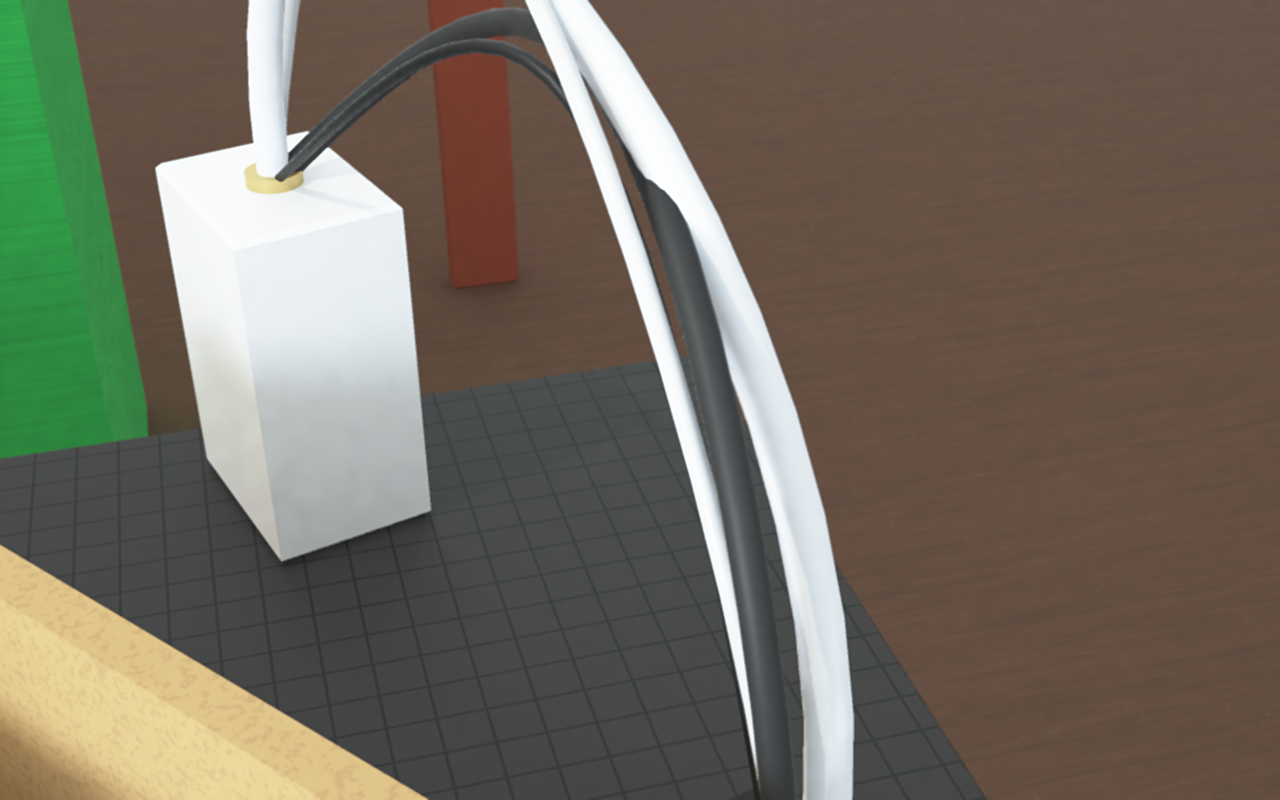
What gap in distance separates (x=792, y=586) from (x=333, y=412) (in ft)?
0.865

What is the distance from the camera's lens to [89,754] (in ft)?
1.320

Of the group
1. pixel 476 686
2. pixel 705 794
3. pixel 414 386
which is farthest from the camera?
pixel 414 386

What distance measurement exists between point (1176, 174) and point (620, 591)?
8.485ft

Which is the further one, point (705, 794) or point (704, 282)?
point (705, 794)

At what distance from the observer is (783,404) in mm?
370

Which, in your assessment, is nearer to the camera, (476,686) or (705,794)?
(705,794)

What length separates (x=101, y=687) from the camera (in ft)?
1.251

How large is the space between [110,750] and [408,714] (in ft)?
0.502

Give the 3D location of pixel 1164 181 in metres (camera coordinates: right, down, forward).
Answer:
(0.930, -0.387, 2.917)

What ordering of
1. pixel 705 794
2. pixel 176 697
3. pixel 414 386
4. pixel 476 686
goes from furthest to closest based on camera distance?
pixel 414 386 → pixel 476 686 → pixel 705 794 → pixel 176 697

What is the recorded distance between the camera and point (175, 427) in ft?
7.374

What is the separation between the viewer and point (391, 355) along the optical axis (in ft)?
1.943

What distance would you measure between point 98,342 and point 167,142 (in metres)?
1.536

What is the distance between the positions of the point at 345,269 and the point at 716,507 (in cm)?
24.9

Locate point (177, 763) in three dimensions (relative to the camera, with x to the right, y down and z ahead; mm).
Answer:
(-105, 82, 373)

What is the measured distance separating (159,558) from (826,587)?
328 millimetres

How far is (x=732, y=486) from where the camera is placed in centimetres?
34.9

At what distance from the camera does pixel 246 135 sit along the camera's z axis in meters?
3.163

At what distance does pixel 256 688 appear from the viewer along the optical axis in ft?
1.799

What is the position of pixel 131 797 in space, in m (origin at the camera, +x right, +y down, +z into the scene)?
(-0.123, 0.096, 0.398)

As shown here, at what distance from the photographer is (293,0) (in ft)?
1.829

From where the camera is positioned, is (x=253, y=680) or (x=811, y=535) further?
(x=253, y=680)
